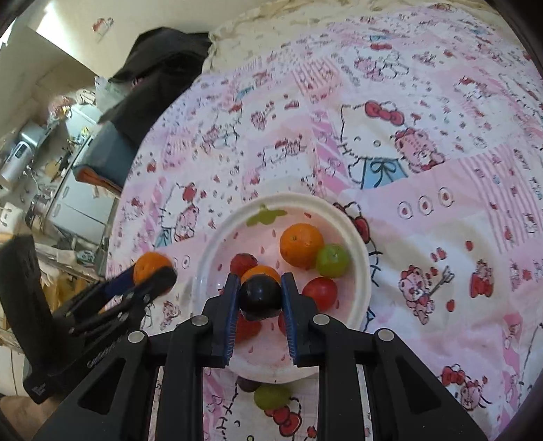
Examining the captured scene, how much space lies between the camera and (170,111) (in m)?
0.485

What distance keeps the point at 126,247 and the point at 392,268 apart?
0.436 meters

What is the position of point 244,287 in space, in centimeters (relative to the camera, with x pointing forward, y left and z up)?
(10.8, 1.4, -3.5)

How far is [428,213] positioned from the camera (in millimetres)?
154

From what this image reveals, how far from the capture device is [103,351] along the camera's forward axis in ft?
0.258

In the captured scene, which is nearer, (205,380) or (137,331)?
(137,331)

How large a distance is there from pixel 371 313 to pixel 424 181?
132 mm

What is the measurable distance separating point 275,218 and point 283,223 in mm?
11

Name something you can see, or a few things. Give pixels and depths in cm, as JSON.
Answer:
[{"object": "round fruit", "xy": [260, 296], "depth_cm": 10.4}, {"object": "grape", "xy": [333, 260], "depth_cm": 17.6}, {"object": "plate", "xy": [353, 238], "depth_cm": 18.3}]

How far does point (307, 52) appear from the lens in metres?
0.377

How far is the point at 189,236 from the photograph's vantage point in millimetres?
289

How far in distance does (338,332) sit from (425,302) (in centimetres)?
12.5

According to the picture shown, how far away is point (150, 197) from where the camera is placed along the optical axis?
0.385 metres

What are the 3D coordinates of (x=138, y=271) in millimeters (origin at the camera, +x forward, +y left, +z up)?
(166, 121, -46)

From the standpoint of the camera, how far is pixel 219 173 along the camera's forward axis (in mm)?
332

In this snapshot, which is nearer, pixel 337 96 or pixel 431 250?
pixel 431 250

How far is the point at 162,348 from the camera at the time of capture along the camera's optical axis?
6.1 cm

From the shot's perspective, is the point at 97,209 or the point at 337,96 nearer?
the point at 337,96
